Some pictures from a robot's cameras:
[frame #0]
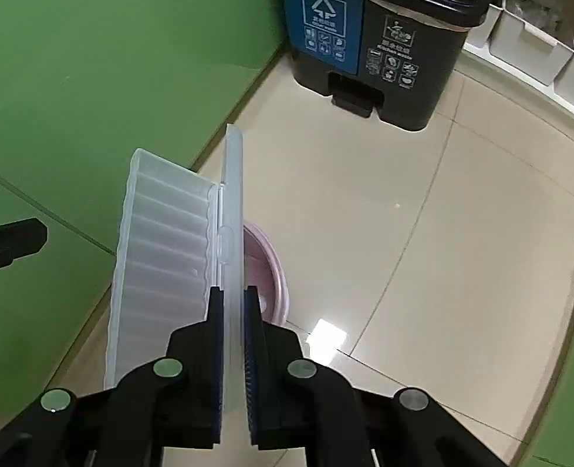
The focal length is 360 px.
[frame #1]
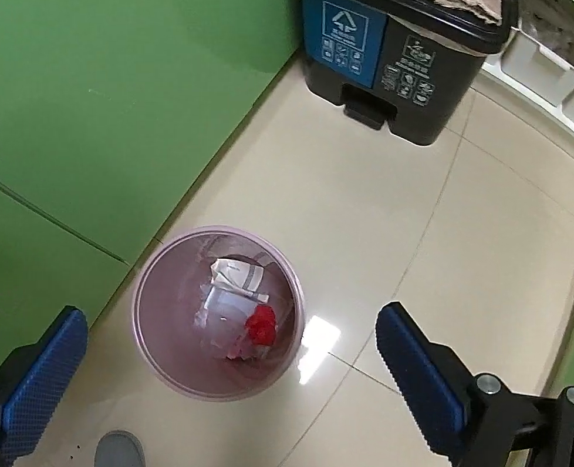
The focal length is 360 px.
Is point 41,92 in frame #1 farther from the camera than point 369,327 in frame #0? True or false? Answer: false
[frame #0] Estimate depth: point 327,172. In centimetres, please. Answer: roughly 76.1 centimetres
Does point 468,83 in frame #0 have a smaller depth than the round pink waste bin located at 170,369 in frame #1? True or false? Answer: false
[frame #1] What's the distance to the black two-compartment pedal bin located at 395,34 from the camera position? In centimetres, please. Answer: roughly 53.9 centimetres
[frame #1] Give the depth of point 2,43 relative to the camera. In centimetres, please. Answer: roughly 20.5 centimetres
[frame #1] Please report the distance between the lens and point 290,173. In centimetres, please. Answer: roughly 77.8 centimetres
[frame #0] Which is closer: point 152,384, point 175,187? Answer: point 152,384
